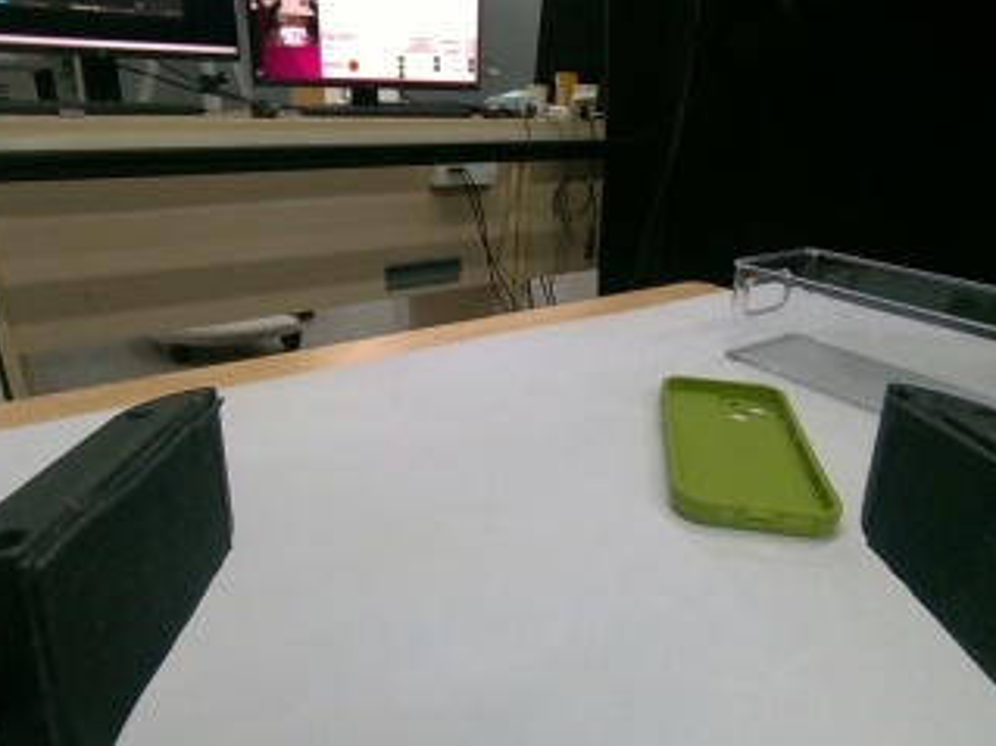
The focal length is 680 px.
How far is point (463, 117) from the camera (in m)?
1.675
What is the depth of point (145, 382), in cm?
49.9
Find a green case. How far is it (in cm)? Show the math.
Location: (750, 482)
Endpoints: (669, 457), (813, 457)
Size in the image = 813 - 669 = 144 px
Actual size ≈ 7.6 cm
Distance = focal length × actual size / size in the image = 680 × 7.6 / 144 = 35.9 cm
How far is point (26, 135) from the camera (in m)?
1.139
